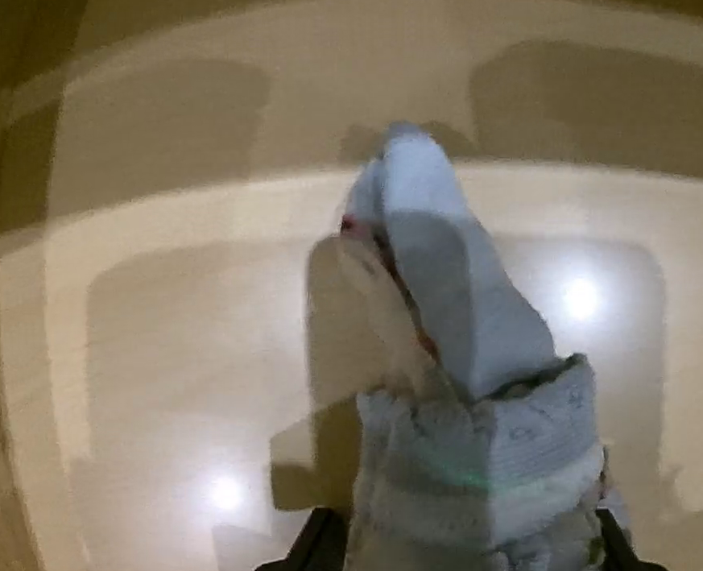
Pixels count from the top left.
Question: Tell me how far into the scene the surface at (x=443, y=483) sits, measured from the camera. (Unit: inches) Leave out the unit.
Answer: 3.4

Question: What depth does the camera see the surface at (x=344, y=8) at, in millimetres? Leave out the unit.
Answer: 129

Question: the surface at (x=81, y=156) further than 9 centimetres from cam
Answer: yes

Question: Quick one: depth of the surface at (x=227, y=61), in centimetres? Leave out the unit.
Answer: 13.4

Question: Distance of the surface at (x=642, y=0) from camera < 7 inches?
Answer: yes

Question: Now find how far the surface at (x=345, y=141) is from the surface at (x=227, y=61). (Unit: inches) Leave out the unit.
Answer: 1.8

